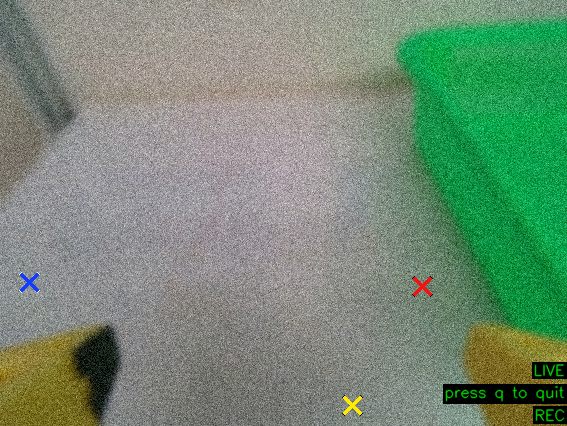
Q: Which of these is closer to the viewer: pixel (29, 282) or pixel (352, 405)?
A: pixel (352, 405)
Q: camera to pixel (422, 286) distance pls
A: 243 mm
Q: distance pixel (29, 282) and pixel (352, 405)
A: 245 mm
